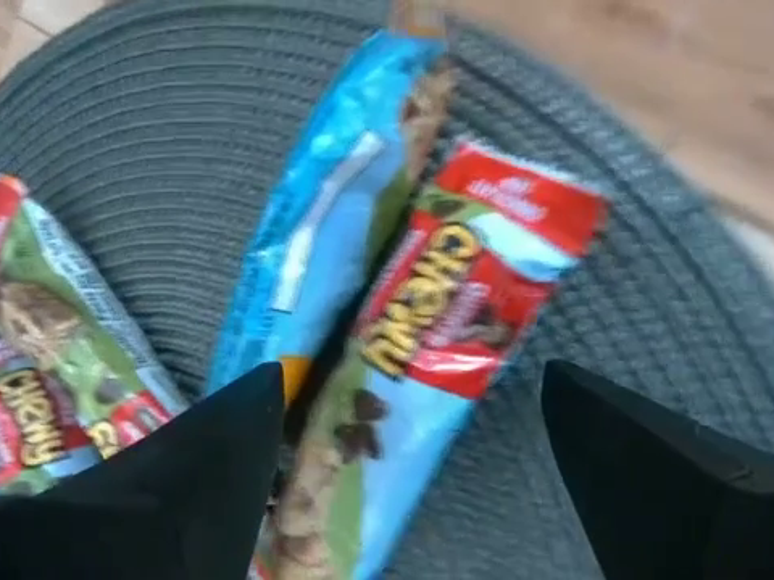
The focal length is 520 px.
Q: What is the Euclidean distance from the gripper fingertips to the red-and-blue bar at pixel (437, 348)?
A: The separation between the fingertips and the red-and-blue bar at pixel (437, 348) measures 0.011m.
